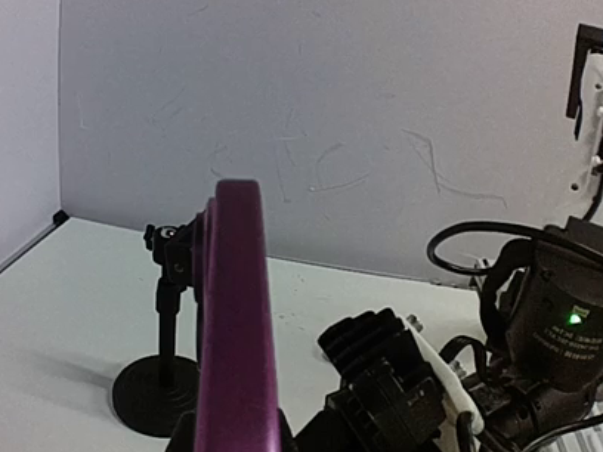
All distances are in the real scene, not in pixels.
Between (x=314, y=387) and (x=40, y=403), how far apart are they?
296 millimetres

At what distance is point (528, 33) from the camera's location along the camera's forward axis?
26.43 inches

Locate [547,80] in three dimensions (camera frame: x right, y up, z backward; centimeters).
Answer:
(38.8, 21.2, -69.7)

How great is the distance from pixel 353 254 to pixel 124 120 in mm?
442

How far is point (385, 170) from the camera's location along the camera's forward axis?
779 mm

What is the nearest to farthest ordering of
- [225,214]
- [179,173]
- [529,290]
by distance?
1. [225,214]
2. [529,290]
3. [179,173]

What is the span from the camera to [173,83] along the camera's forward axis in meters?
0.749

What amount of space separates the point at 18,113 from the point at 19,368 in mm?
397

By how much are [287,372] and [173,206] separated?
1.287ft

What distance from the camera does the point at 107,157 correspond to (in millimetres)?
809

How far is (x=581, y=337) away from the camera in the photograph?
0.189 meters

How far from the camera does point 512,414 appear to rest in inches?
8.41

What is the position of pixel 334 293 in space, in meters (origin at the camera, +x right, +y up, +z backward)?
(0.050, -0.099, -0.739)

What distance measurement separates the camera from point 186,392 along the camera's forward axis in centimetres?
48.9

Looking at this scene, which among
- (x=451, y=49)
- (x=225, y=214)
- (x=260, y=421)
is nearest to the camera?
(x=260, y=421)

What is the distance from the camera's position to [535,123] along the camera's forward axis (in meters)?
0.726

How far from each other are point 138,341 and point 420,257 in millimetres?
480

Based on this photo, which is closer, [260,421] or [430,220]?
[260,421]

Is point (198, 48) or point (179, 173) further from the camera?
point (179, 173)

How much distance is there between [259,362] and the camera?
0.256ft

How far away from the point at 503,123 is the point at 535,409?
1.986 ft

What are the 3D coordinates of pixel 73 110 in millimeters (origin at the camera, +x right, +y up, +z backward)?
(-389, 195, -780)

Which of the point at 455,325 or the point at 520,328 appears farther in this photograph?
the point at 455,325
